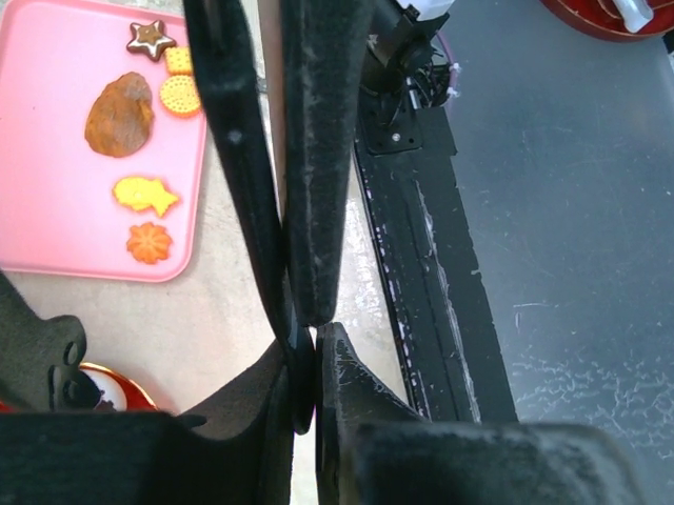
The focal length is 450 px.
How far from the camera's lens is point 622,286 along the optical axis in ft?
1.863

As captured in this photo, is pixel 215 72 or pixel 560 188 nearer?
pixel 215 72

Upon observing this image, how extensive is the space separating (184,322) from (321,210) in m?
0.426

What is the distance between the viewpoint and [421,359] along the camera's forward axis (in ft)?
1.620

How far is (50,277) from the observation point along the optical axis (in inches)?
17.38

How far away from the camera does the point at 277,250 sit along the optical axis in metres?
0.080

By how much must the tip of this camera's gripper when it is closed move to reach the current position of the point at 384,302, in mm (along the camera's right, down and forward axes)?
(60, 30, 359)

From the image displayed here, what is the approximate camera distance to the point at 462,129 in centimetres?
56.8

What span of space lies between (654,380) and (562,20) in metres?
0.501

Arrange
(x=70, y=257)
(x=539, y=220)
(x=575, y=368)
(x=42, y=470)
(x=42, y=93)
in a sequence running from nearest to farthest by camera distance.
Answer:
1. (x=42, y=470)
2. (x=70, y=257)
3. (x=42, y=93)
4. (x=575, y=368)
5. (x=539, y=220)

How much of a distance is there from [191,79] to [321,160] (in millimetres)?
505

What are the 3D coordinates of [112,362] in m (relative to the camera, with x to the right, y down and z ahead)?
(-0.218, 0.107, 0.436)

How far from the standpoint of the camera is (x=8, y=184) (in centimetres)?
45.1

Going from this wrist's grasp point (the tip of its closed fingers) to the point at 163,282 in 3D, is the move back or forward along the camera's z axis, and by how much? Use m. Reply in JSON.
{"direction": "forward", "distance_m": 0.314}

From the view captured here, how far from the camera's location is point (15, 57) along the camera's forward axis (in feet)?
1.572

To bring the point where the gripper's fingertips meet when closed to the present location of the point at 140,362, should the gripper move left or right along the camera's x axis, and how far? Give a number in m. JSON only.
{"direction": "left", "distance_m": 0.186}

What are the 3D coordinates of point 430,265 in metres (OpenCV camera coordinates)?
(0.107, 0.015, 0.519)

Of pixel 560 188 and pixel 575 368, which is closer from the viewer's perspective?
pixel 575 368

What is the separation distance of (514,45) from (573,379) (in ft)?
1.449

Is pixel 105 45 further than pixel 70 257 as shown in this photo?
Yes

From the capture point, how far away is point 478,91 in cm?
58.7

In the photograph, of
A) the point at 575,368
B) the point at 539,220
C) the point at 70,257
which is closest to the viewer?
the point at 70,257

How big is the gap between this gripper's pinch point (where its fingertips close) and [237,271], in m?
0.346

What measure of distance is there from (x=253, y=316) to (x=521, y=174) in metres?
0.375

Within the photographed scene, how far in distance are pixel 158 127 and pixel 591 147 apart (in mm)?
548

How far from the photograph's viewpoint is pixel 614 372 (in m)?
0.539

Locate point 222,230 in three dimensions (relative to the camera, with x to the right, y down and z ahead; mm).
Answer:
(-122, -23, 486)
